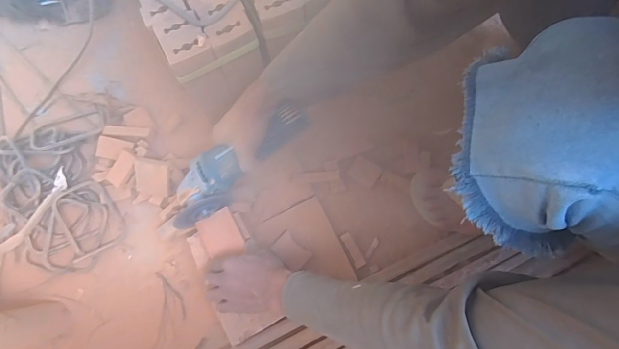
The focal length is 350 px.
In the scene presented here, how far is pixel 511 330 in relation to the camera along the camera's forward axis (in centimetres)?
24.0

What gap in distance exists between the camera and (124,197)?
2.140 ft

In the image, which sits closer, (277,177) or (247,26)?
(247,26)

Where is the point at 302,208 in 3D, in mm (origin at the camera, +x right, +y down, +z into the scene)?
(-13, 61, 635)

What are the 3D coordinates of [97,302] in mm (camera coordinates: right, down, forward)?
(-373, 225, 612)

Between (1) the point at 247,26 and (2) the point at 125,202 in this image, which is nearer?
(1) the point at 247,26

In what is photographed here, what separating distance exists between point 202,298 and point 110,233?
0.701 ft

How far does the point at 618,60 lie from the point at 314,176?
48.4 cm

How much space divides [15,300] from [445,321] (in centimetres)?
72.1

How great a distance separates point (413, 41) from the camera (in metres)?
0.391

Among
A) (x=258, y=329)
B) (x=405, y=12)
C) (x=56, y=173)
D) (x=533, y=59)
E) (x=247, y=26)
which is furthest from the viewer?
(x=56, y=173)

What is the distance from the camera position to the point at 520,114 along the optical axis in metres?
0.217

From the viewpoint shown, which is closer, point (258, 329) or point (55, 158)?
point (258, 329)

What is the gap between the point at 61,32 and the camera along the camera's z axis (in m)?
0.762

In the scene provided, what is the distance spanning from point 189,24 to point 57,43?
1.535 feet

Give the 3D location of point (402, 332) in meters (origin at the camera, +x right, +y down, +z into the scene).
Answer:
(0.080, 0.135, 0.299)

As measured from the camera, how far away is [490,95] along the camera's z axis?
232 mm

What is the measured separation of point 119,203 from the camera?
0.653 m

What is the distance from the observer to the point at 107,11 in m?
0.756

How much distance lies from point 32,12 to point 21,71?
0.409 ft

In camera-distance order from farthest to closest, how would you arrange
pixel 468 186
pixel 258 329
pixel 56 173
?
1. pixel 56 173
2. pixel 258 329
3. pixel 468 186

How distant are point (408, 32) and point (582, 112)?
226mm

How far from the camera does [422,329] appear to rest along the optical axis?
0.283 m
